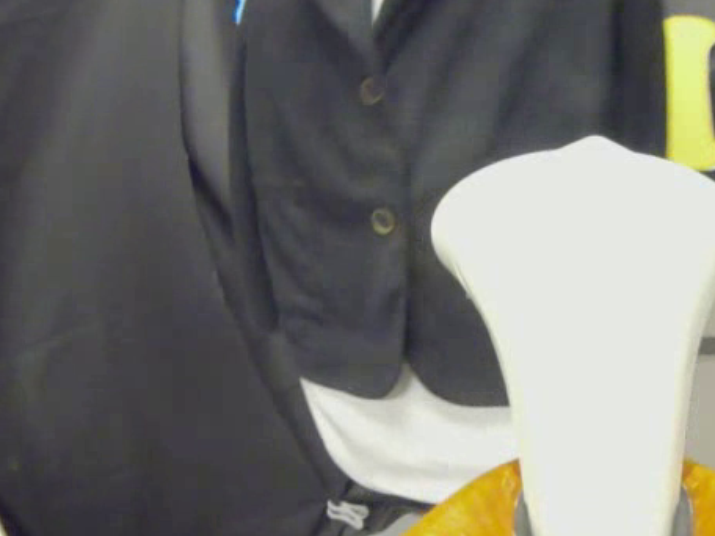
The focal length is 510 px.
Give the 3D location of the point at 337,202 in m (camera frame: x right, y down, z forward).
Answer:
(-0.020, -0.066, 0.463)

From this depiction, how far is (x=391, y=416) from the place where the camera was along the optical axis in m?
0.519

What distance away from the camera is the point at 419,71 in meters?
0.403

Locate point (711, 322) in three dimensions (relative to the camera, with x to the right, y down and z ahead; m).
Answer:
(0.248, 0.048, 0.295)

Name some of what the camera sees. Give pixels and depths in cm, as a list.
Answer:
- white garment steamer (591, 314): 11.1 cm
- white shirt (405, 439): 52.1 cm
- black buttoned jacket (442, 94): 39.9 cm

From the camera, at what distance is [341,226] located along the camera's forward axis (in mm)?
470

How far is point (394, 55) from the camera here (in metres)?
0.408

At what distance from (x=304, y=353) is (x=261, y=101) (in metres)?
0.302

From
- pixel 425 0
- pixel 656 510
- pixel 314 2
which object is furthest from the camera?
pixel 314 2

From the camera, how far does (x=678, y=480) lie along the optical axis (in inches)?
3.57

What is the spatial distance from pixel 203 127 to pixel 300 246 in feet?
2.681

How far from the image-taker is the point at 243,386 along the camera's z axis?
4.261ft

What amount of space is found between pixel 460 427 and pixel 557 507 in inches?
15.97

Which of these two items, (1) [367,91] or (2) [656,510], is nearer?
(2) [656,510]

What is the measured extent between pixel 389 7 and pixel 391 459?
52.6 cm

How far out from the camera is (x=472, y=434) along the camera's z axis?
1.565 ft

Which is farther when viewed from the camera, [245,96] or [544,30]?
[245,96]

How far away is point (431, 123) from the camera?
40.8cm
